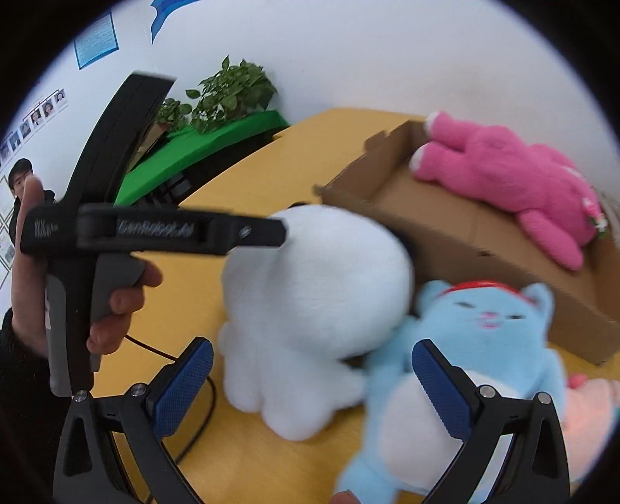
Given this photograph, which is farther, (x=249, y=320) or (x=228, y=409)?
(x=228, y=409)

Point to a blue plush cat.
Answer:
(497, 346)

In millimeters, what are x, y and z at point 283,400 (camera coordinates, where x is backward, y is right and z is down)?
(-157, -21, 98)

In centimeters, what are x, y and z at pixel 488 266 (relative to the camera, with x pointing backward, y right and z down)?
(-16.9, 15.6, -0.2)

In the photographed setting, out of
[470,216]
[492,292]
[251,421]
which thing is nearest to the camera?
[492,292]

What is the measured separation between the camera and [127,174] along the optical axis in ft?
3.12

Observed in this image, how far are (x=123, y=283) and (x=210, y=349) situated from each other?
6.7cm

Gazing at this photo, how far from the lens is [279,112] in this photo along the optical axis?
1058mm

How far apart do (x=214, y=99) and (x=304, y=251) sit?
3.816ft

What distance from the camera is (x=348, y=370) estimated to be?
170mm

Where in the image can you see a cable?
(208, 418)

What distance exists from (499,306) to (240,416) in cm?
23.7

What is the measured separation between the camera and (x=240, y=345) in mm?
174

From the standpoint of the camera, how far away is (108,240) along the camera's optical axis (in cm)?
7.1

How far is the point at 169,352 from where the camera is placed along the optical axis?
24.6 centimetres

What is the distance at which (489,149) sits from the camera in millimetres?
250

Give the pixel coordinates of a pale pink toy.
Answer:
(589, 411)

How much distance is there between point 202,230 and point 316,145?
0.56m

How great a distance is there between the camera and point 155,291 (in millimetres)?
320

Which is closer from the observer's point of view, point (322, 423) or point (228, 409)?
point (322, 423)
